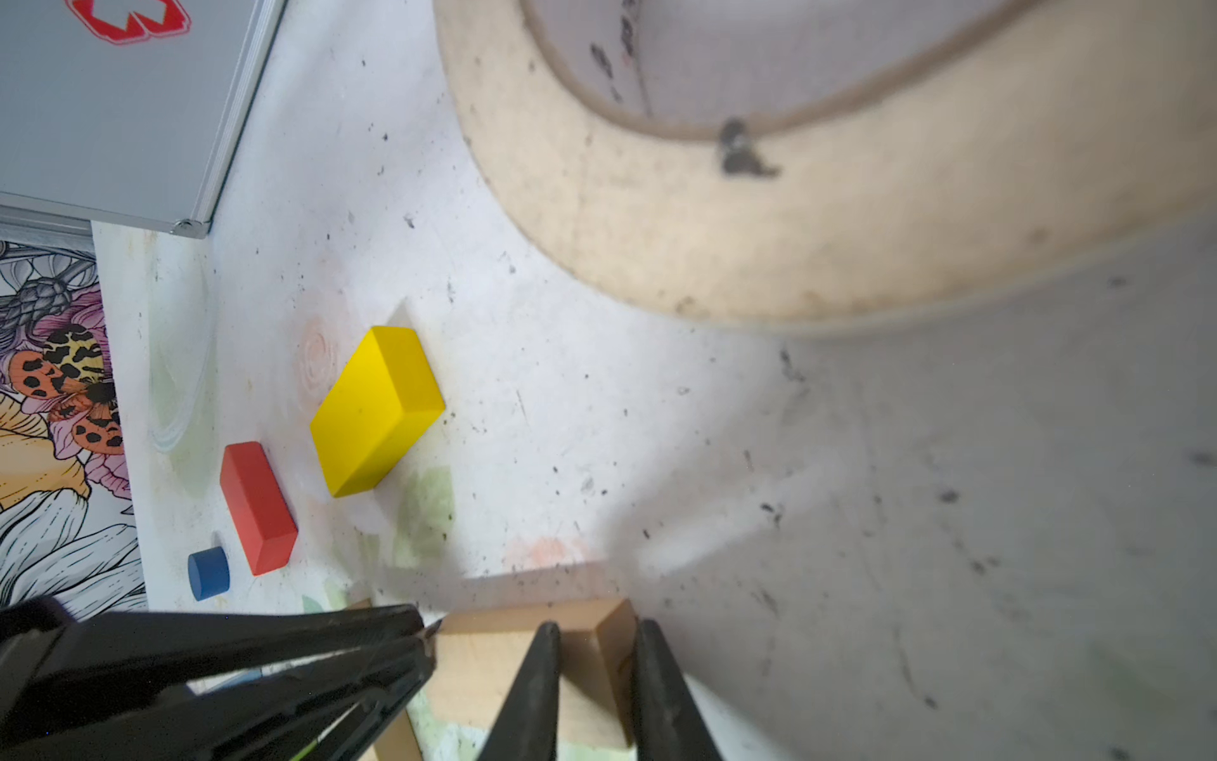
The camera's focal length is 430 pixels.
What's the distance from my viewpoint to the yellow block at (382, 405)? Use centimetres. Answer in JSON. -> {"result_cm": 13.1}
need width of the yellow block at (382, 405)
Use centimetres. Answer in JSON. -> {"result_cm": 3.3}
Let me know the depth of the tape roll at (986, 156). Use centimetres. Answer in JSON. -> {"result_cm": 3.4}
